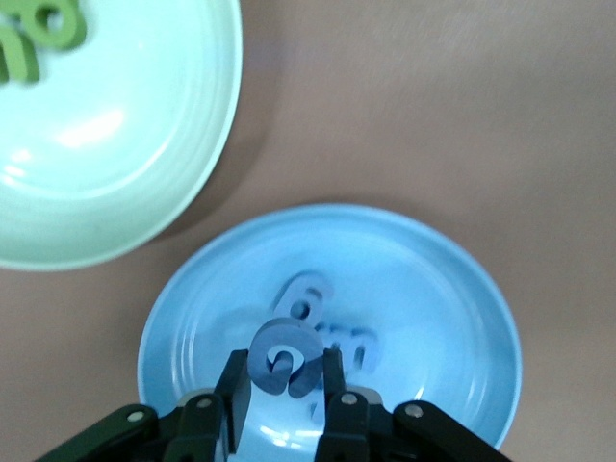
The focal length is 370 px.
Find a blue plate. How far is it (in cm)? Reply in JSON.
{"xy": [435, 315], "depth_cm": 20.2}
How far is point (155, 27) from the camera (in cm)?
17.1
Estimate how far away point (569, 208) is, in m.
0.197
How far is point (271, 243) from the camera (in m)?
0.188
